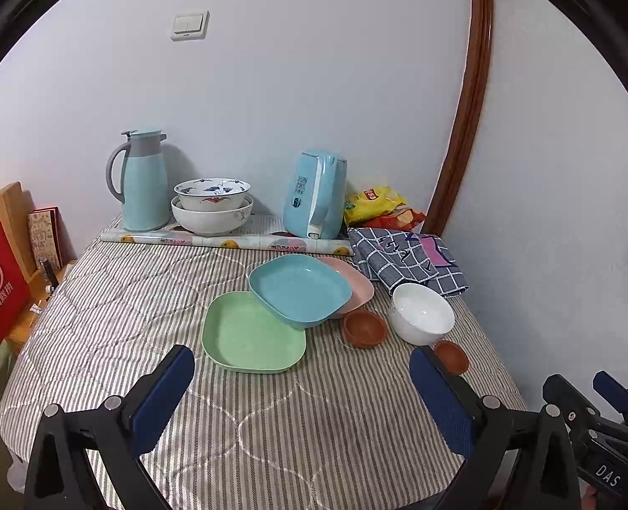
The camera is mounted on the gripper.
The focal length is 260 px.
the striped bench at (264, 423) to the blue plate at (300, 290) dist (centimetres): 21.1
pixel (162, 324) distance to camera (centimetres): 33.3
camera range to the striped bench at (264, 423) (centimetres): 25.0
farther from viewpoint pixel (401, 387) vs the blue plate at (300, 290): blue plate at (300, 290)
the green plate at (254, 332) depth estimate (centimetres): 35.8
